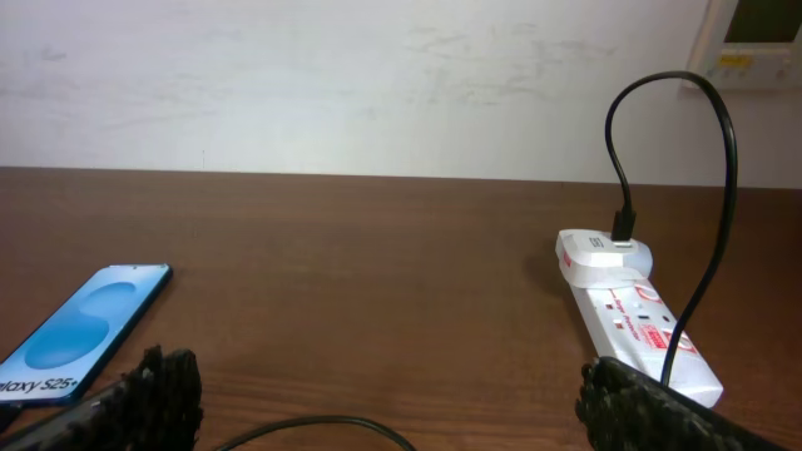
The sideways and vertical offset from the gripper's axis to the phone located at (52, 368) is 256 millimetres to the left and 150 millimetres down.
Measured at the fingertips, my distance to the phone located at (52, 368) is 333 millimetres.
